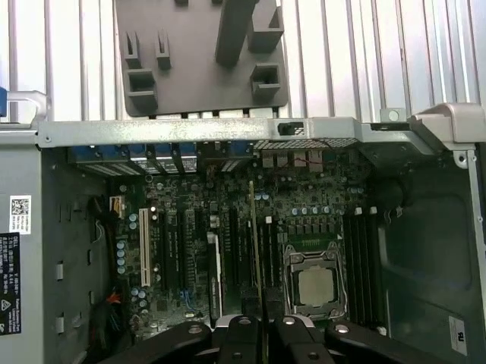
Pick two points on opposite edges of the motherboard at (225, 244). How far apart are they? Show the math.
True size ≈ 27.1 cm
Endpoints: (116, 255), (343, 233)
Size in the image = sqrt((343 - 116)^2 + (255 - 233)^2) = 228 px
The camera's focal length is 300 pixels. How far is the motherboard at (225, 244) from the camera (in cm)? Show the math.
Distance from the camera = focal length * true size / size in the image = 300 * 27.1 / 228 = 35.7 cm
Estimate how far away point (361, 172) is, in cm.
39.0
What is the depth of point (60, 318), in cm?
21.6
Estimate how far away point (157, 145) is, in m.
0.233
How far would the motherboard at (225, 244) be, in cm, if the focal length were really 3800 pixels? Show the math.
Distance from the camera = focal length * true size / size in the image = 3800 * 27.1 / 228 = 451.7 cm
